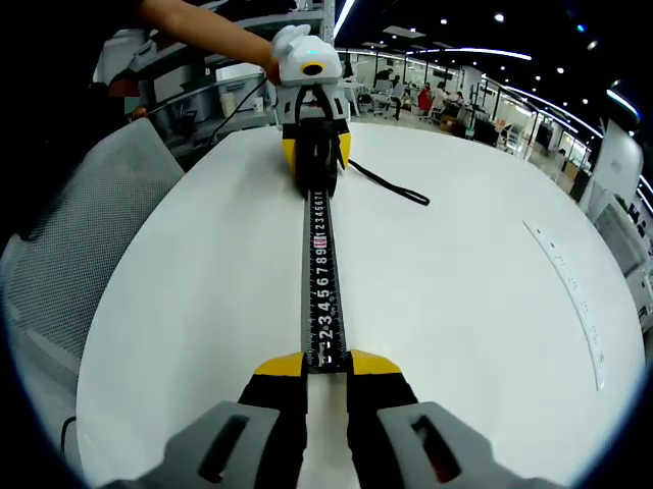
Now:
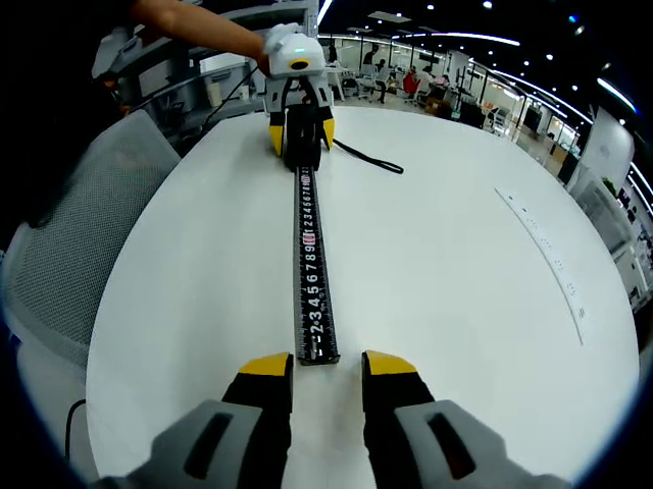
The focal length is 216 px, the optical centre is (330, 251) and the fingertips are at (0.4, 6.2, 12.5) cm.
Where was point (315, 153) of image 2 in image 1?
[330, 175]
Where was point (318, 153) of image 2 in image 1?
[334, 176]
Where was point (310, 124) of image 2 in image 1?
[325, 140]
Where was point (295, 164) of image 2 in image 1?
[306, 188]
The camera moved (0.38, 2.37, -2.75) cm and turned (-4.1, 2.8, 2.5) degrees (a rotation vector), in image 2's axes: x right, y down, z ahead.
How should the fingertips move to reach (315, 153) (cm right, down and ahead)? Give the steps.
Same point in image 1: (330, 175)
Lens distortion: small
Corrected for the turn = (330, 175) rotated by (4.1, -2.8, -2.5) degrees = (316, 157)
Shift in y = 157 - 153 = 4 px, too small to triangulate
Depth by eye ≈ 25.7 cm
Right of the camera ≈ -1.9 cm
Down from the camera ≈ -12.7 cm
From the fingertips = (right, down, depth) - fingertips = (-1.9, -12.7, 25.7) - (0.4, 6.2, 12.5) = (-2.3, -18.9, 13.2) cm
Would closing now pinch that exact spot? no
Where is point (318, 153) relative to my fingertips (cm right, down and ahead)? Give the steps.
Same point in image 1: (334, 176)
Lens distortion: small
Corrected for the turn = (334, 176) rotated by (4.1, -2.8, -2.5) degrees = (320, 158)
Shift in y = 158 - 153 = 5 px, too small to triangulate
Depth by eye ≈ 26.0 cm
Right of the camera ≈ -1.5 cm
Down from the camera ≈ -12.8 cm
From the fingertips = (right, down, depth) - fingertips = (-1.5, -12.8, 26.0) - (0.4, 6.2, 12.5) = (-1.9, -19.0, 13.5) cm
Would closing now pinch that exact spot? no
